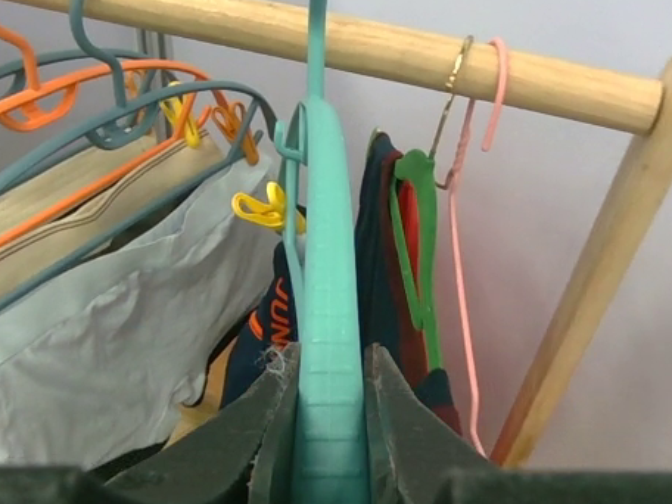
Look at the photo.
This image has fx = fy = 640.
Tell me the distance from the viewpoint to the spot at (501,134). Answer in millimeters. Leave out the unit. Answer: 545
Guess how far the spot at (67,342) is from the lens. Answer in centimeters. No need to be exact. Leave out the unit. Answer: 44
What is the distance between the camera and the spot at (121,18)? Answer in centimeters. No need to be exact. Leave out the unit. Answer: 35
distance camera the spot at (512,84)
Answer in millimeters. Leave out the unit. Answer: 325
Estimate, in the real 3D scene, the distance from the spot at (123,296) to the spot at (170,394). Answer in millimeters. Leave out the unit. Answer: 146
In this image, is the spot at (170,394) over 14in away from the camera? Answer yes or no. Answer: yes
